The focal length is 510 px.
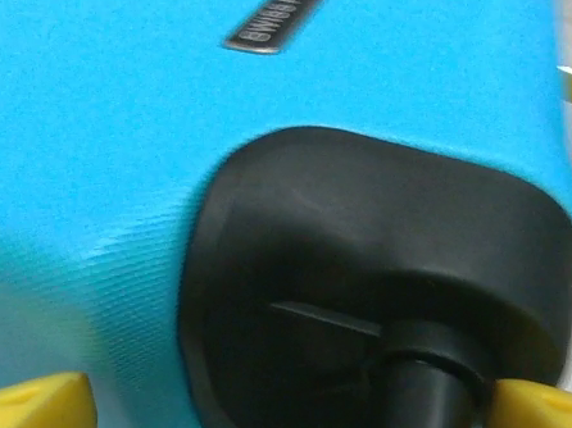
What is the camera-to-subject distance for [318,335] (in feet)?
0.312

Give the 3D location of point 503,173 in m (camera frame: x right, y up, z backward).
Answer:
(0.044, 0.008, -0.101)

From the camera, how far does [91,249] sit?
0.309 ft

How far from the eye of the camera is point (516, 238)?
91 millimetres

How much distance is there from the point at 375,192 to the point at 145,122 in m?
0.056

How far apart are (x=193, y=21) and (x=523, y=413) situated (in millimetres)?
130

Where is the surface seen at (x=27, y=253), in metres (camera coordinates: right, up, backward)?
(-0.049, -0.007, -0.095)

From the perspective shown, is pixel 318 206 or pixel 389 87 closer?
pixel 318 206

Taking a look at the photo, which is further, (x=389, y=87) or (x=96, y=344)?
(x=389, y=87)

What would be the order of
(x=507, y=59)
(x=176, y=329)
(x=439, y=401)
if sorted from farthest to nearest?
(x=507, y=59)
(x=176, y=329)
(x=439, y=401)

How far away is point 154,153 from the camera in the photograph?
10.9 cm

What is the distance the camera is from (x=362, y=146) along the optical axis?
106 mm

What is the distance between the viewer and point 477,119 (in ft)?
0.374

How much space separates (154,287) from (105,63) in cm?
6.9

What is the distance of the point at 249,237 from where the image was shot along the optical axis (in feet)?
0.306

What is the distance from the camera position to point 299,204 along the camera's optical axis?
3.72 inches

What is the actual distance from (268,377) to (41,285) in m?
0.048

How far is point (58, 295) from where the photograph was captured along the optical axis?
0.095 meters

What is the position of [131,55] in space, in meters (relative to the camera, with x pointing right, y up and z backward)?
(-0.042, 0.043, -0.136)

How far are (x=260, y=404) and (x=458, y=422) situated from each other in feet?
0.146

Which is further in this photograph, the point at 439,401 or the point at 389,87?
the point at 389,87

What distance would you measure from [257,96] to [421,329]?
0.066 metres

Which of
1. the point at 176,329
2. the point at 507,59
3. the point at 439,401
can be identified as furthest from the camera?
the point at 507,59
